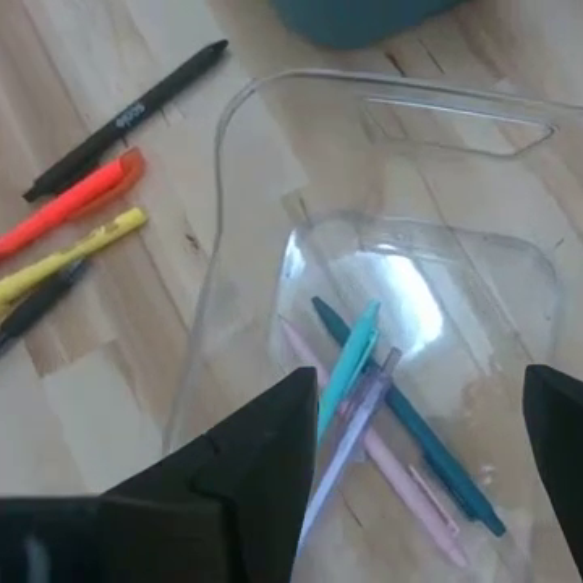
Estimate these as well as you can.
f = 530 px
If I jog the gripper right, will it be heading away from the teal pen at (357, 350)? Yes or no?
yes

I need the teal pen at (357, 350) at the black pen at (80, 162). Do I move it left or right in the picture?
left

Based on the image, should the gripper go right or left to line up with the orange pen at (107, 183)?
left

